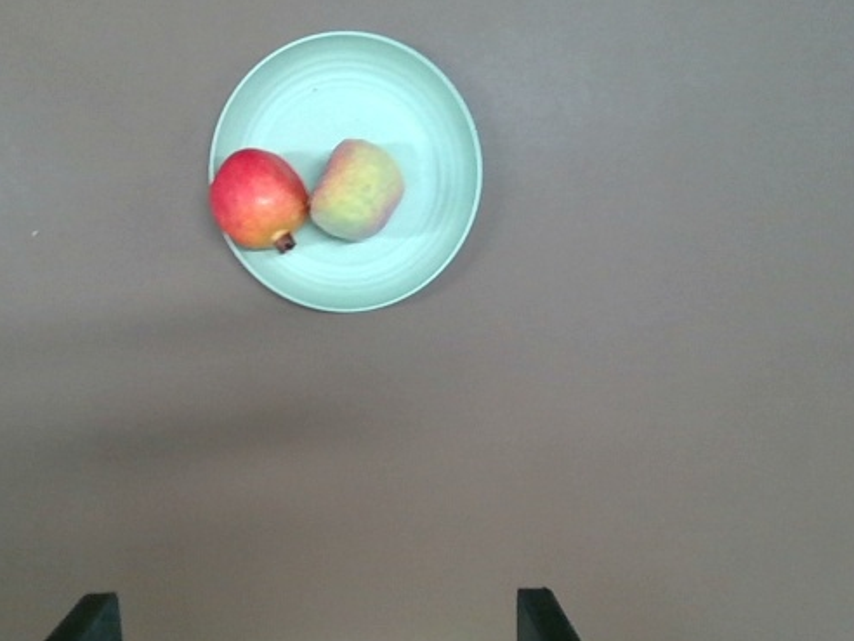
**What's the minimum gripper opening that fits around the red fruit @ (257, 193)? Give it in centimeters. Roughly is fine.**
Best guess: 8 cm.

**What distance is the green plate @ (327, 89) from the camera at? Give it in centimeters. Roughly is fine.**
Approximately 55 cm.

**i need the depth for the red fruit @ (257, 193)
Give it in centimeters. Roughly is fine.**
Looks like 50 cm.

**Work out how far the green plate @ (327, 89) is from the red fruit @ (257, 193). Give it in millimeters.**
roughly 120 mm

